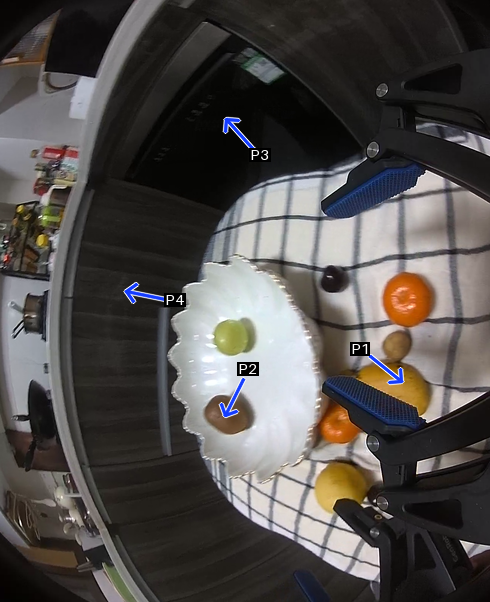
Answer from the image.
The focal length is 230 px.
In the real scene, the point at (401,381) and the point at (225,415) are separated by 23 centimeters, point to point.
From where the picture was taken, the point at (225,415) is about 29 centimeters away.
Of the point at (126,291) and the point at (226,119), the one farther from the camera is the point at (126,291).
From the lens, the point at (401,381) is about 15 centimeters away.
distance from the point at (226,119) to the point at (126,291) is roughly 58 centimeters
